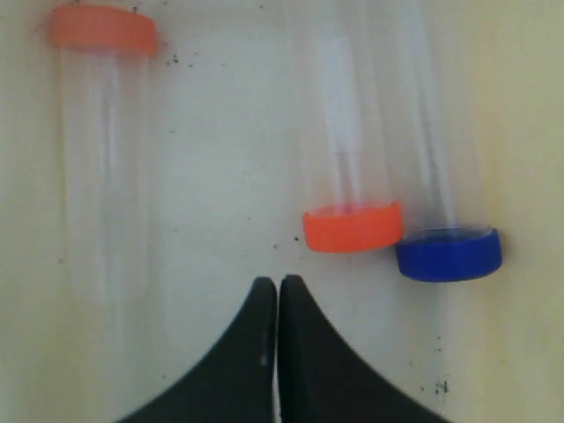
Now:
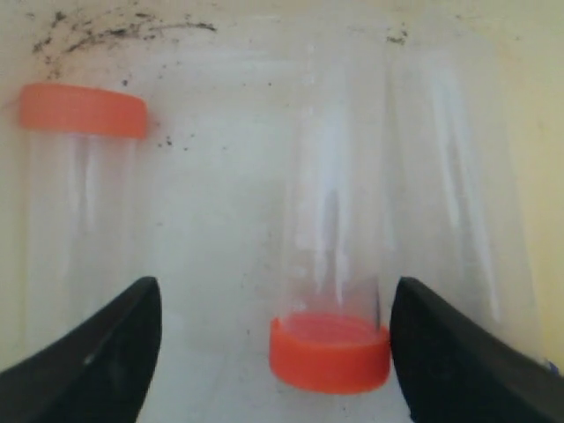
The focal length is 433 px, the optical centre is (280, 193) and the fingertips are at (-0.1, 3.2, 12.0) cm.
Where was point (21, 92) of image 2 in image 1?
[51, 15]
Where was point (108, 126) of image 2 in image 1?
[126, 42]
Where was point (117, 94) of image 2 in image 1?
[132, 14]
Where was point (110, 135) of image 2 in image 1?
[127, 50]
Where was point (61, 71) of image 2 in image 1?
[81, 1]
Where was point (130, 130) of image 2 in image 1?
[144, 46]
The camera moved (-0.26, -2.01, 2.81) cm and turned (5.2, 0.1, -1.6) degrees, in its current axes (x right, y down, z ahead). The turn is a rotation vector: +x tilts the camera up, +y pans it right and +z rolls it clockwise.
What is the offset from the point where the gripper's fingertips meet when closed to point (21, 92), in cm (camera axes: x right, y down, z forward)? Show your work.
Match in image 1: (51, 15)
Lens distortion: small
Corrected for the turn = (51, 15) rotated by (-5.2, -0.1, 1.6) degrees = (62, 53)
Disparity in x = 62 − 21 = 41 px
Pixels from centre = 62 − 280 = -218 px
Depth = (focal length × move right − pixels from centre × move ahead) ÷ disparity = (433 × (-0.26) − (-218) × 2.81) ÷ 41 = (-112.58 − (-612.58)) ÷ 41 = 500 ÷ 41 = 12.2 cm
Right of the camera = (x − centre x) × depth ÷ focal length = (21 − 280) × 12.2 ÷ 433 = -7.3 cm
Down from the camera = (y − centre y) × depth ÷ focal length = (92 − 193) × 12.2 ÷ 433 = -2.8 cm
Offset = (right, down, depth) − fingertips = (-7.3, -2.8, 12.2) − (-0.1, 3.2, 12.0) = (-7.2, -6.0, 0.2) cm
Would the fingertips close on that exact spot? no
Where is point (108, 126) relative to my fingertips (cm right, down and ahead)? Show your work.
Match in image 1: (126, 42)
Lens distortion: small
Corrected for the turn = (126, 42) rotated by (-5.2, -0.1, 1.6) degrees = (133, 81)
Disparity in y = 81 − 126 = -45 px
Pixels from centre = 81 − 193 = -112 px
Depth = (focal length × move down − pixels from centre × move ahead) ÷ disparity = (433 × (-2.01) − (-112) × 2.81) ÷ (-45) = (-870.33 − (-314.72)) ÷ (-45) = -555.61 ÷ (-45) = 12.3 cm
Right of the camera = (x − centre x) × depth ÷ focal length = (108 − 280) × 12.3 ÷ 433 = -4.9 cm
Down from the camera = (y − centre y) × depth ÷ focal length = (126 − 193) × 12.3 ÷ 433 = -1.9 cm
Offset = (right, down, depth) − fingertips = (-4.9, -1.9, 12.3) − (-0.1, 3.2, 12.0) = (-4.8, -5.1, 0.3) cm
Would the fingertips close on that exact spot? no
